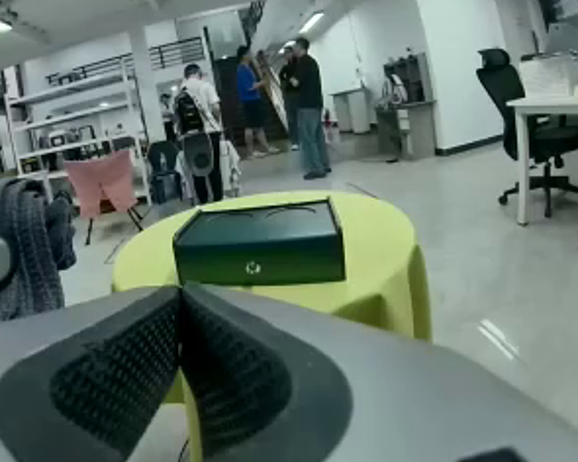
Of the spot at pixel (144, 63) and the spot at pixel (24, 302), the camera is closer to the spot at pixel (24, 302).
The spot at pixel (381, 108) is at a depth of 4.16 m.
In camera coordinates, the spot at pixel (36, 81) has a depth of 3.50 m.
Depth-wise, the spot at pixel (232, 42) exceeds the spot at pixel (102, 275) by 2.55 m.
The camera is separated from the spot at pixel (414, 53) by 3.63 m.
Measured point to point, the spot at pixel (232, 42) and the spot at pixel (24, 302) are 5.66 m apart.
